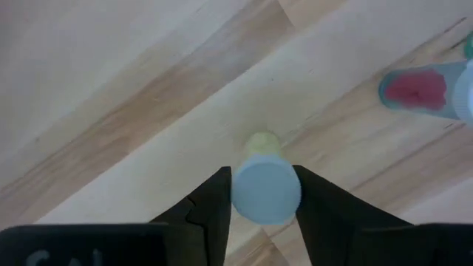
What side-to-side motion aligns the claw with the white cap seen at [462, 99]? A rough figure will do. Best guess: 7 centimetres to the right.
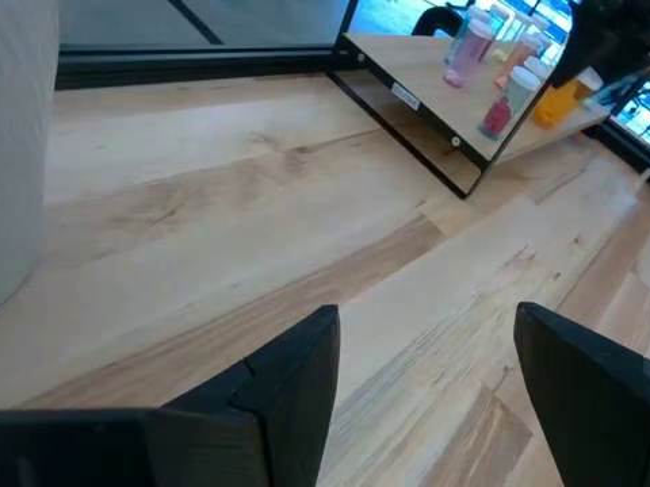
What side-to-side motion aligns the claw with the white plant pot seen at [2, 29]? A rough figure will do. Best guess: 11 centimetres to the left.
